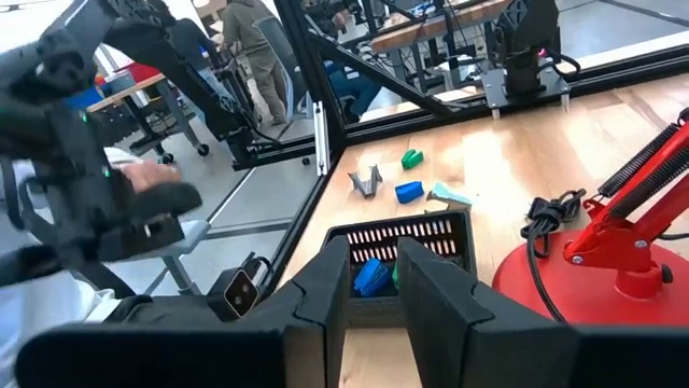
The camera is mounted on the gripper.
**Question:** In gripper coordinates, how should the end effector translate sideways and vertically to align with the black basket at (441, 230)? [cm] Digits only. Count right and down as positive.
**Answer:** (+9.1, +10.7)

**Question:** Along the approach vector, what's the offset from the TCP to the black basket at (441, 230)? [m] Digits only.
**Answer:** 0.230

